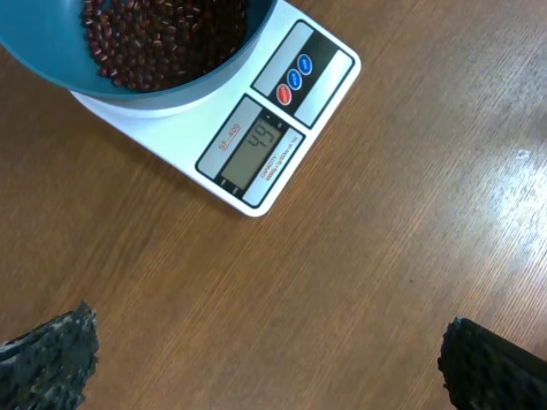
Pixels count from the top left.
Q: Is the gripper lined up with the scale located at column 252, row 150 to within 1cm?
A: No
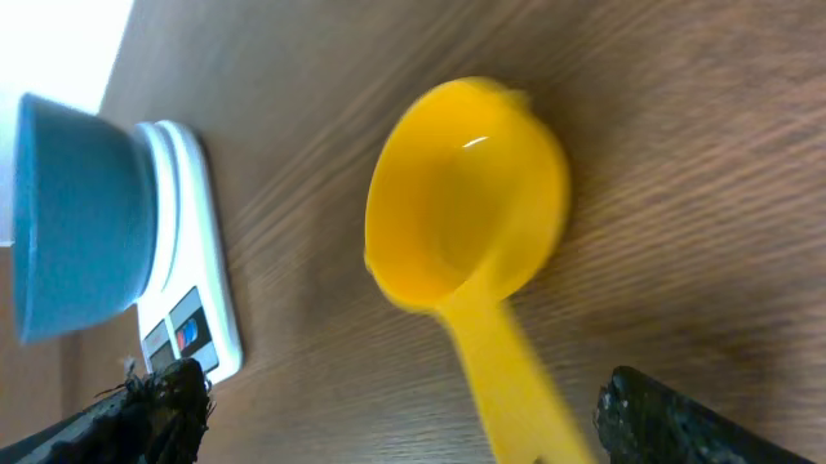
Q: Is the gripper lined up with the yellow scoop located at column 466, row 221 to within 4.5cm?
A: Yes
